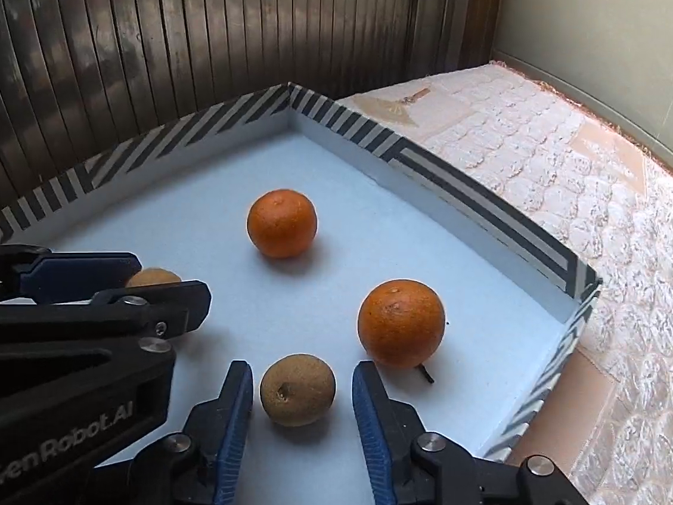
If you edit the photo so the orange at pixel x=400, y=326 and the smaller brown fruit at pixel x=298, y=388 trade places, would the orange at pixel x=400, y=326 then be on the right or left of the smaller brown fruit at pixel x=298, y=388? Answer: left
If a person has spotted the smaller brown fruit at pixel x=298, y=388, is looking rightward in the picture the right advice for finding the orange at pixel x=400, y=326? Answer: yes
